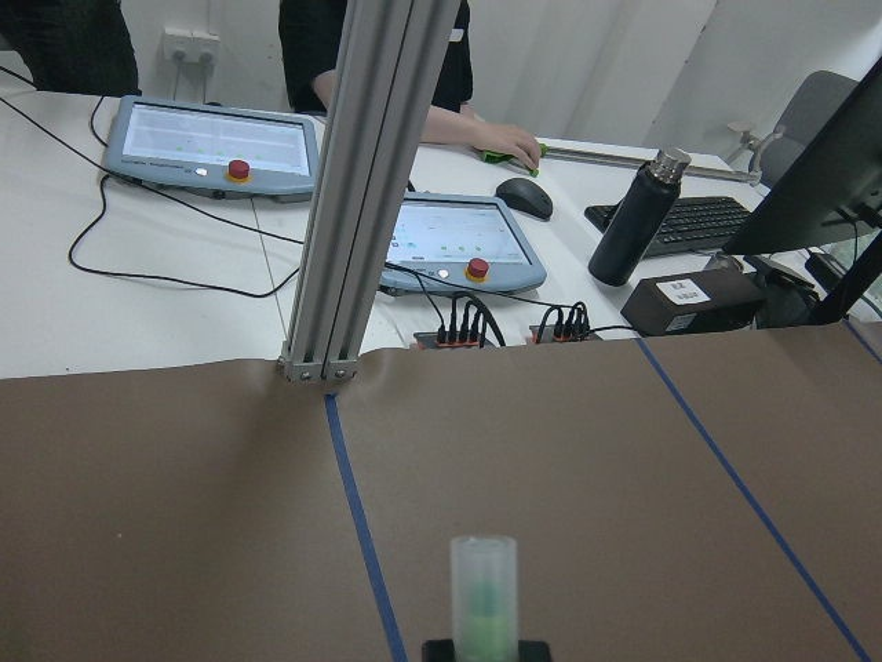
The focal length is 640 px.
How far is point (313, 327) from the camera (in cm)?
54.4
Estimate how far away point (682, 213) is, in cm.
127.7
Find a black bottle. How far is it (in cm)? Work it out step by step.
Position in the image: (651, 196)
Opposite edges: (601, 280), (678, 149)
Size in the image = sqrt((678 - 601)**2 + (280 - 149)**2) = 152 px
Real size ~ 22.9 cm
Distance = focal length * real size / size in the image = 640 * 22.9 / 152 = 96.4 cm
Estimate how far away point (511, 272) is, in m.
0.939
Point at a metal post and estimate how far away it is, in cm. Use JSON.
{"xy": [393, 44], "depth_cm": 38.9}
